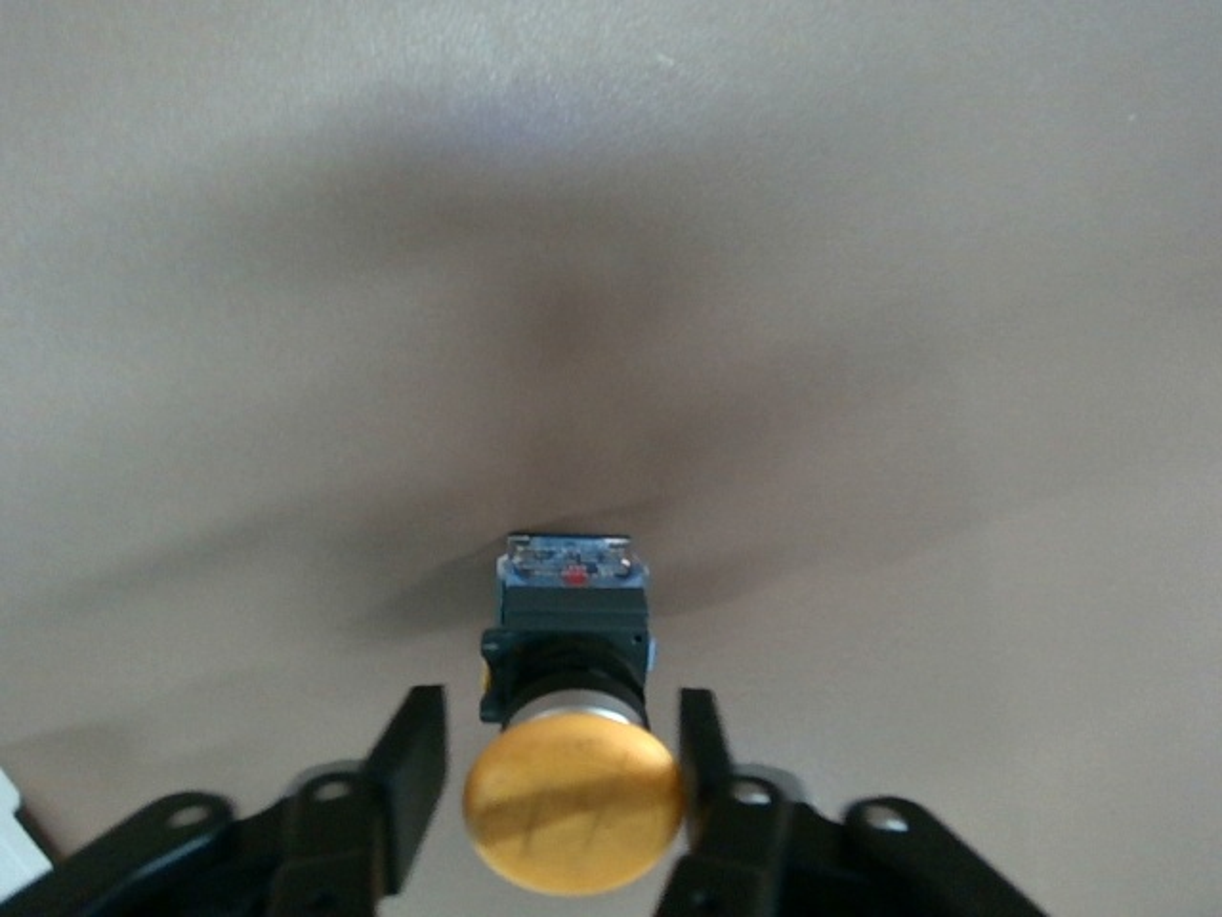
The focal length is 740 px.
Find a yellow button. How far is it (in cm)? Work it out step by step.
Pixel: (575, 793)
Opposite edges: (464, 804), (682, 804)
Span in the image = 682 - 464 = 218 px
Real span ≈ 3.7 cm
Depth = focal length * real span / span in the image = 740 * 3.7 / 218 = 12.6 cm
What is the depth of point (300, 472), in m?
0.18
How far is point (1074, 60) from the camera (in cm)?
16.1
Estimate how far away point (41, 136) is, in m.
0.15
